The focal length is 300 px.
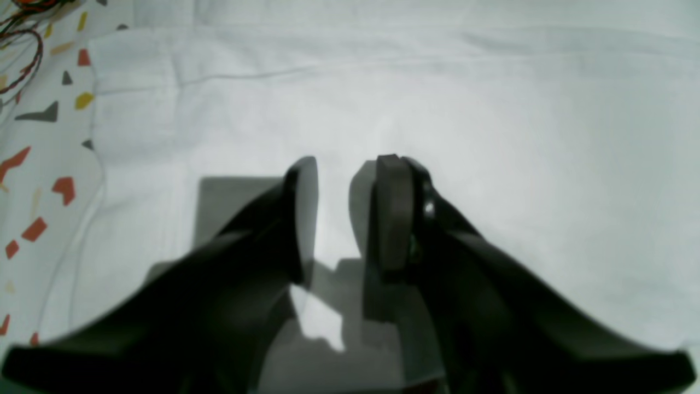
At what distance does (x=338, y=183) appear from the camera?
0.417 ft

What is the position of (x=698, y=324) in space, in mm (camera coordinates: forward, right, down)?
(111, 132, 48)

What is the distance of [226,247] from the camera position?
0.071 metres

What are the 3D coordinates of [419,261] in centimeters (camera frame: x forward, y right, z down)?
(9.0, 1.9, 1.9)

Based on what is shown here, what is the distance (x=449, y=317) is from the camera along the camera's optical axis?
0.079 metres

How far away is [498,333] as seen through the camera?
60mm

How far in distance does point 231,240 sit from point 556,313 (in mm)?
72

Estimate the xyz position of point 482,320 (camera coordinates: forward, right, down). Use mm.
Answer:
(65, 28, 26)

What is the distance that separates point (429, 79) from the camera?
137mm

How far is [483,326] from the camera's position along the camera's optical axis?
0.065 m

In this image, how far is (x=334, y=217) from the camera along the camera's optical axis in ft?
0.402

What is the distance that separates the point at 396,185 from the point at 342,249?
0.043m

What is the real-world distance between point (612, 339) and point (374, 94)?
0.118 m

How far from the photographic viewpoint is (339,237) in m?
0.121

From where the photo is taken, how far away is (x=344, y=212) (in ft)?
0.404
